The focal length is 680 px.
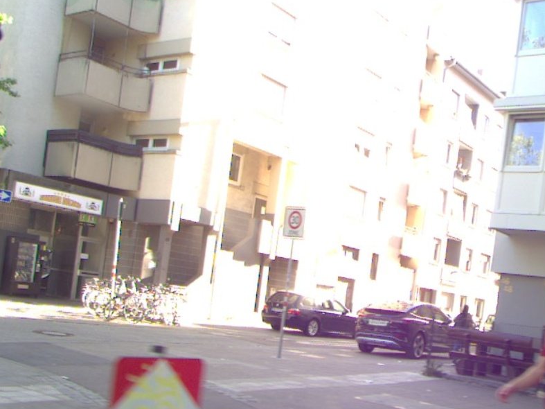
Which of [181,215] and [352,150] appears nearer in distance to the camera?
[181,215]

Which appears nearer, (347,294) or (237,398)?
(237,398)

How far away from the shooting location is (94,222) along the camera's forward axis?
980 inches

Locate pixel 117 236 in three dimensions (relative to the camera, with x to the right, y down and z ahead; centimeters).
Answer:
(-545, 117, 2576)

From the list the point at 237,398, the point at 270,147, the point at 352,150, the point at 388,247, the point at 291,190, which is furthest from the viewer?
the point at 388,247

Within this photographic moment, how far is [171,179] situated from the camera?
2427 cm

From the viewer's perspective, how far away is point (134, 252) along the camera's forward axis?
82.0 ft

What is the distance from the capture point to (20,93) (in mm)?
24890

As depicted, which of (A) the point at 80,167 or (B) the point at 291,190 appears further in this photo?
(B) the point at 291,190

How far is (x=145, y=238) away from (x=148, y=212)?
3.41ft

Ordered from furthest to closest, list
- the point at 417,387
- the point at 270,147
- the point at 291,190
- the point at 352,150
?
the point at 352,150 → the point at 291,190 → the point at 270,147 → the point at 417,387

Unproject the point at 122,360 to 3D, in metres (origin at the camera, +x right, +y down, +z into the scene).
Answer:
(-2.41, 2.46, 11.42)

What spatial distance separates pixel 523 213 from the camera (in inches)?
603

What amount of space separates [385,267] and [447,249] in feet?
28.0

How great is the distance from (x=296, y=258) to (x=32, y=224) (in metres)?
10.0

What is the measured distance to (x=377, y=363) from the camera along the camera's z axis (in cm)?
1582

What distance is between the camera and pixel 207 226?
25.6m

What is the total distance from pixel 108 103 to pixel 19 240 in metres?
5.30

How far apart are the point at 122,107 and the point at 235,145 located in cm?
479

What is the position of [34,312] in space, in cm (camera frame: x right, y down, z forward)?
(-618, 280, 1904)

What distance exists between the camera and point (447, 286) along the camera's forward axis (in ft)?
130

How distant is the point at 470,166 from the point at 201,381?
1354 inches

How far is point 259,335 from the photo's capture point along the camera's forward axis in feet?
70.8
